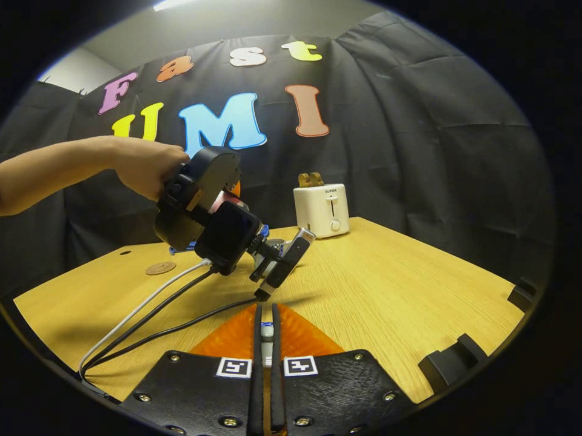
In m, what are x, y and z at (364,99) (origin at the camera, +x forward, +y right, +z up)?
(0.689, 0.365, 0.617)

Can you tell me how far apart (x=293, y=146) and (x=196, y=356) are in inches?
30.69

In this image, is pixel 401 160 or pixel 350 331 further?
pixel 401 160

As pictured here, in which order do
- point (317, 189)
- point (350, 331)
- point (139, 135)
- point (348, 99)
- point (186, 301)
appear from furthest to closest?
1. point (348, 99)
2. point (139, 135)
3. point (317, 189)
4. point (186, 301)
5. point (350, 331)

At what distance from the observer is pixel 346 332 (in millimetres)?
173

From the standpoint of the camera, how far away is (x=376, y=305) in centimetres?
21.2

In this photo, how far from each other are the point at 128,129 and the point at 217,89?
0.469 m

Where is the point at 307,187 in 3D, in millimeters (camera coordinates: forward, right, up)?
(601, 54, 109)

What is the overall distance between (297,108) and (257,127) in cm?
20.3

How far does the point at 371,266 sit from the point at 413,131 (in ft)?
2.089

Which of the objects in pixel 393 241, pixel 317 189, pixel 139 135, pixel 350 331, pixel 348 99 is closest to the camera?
pixel 350 331

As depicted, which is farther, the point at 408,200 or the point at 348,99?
the point at 348,99

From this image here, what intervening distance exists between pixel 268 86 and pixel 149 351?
1016 mm

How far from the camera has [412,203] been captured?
641 millimetres

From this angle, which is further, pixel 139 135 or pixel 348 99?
pixel 348 99

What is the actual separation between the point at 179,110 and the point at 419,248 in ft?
3.317

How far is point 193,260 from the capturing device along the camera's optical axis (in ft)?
1.553

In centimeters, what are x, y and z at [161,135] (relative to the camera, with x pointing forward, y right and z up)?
(61.5, -53.2, 40.8)

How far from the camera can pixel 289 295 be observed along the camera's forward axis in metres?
0.275

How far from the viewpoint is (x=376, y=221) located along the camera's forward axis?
0.769 meters

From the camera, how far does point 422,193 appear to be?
23.27 inches

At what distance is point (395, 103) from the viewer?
591mm

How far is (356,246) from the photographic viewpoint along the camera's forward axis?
0.457 meters
